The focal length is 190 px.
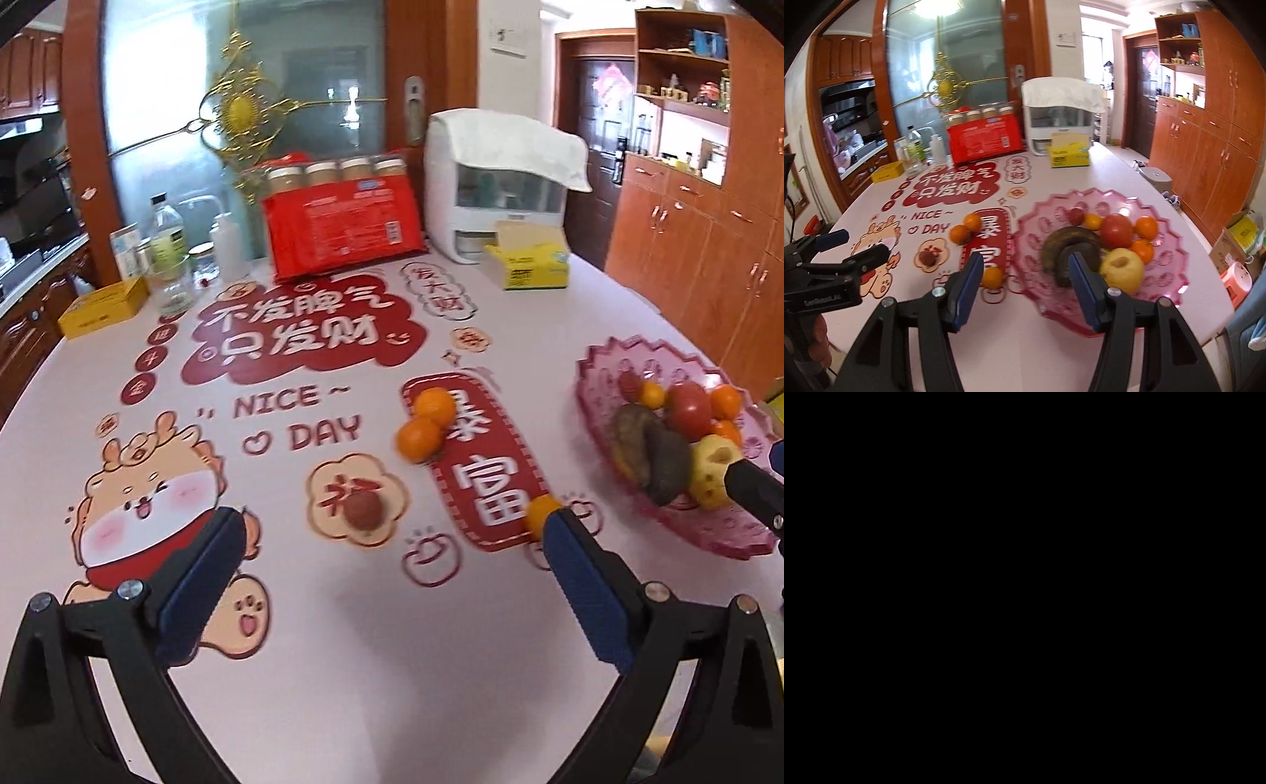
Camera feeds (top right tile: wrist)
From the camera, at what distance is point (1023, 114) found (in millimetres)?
707

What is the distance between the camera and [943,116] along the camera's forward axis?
0.616 metres

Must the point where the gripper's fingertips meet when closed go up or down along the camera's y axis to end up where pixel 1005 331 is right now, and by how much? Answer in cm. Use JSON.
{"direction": "down", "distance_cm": 13.3}

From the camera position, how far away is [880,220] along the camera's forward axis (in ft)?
1.408

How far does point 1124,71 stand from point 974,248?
11.267 feet

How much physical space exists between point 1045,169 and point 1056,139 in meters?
0.118

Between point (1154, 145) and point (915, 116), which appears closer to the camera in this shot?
point (915, 116)

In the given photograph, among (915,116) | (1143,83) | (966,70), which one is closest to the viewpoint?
(966,70)

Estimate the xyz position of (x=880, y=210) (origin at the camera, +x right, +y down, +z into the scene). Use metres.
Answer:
(-0.483, 0.011, 0.471)

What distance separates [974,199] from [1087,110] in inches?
19.05

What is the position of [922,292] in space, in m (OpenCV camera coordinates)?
(-0.179, 0.145, 0.259)

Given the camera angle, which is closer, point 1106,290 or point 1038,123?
point 1106,290

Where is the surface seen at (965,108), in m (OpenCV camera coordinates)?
(-0.245, -0.401, 0.639)

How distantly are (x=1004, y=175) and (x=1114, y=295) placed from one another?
54.1 centimetres

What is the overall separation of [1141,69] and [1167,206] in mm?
3134

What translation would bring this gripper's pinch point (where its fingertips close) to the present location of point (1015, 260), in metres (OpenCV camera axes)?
(-0.015, 0.031, 0.098)

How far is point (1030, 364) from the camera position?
0.170m

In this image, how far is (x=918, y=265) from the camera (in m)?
0.306

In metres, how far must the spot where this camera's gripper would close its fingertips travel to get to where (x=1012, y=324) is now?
0.156

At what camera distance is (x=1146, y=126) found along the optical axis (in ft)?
7.645

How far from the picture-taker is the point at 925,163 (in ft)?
2.468

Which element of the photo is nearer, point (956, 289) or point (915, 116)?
point (956, 289)

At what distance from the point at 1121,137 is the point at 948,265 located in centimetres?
344.8

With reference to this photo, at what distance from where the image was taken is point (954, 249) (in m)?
0.340

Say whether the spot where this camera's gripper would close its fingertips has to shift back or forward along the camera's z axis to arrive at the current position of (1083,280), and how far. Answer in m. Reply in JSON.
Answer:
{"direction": "back", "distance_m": 0.043}

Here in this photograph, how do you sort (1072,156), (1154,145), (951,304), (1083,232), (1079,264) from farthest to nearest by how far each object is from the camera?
(1154,145), (1072,156), (1083,232), (1079,264), (951,304)

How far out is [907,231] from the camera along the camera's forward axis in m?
0.389
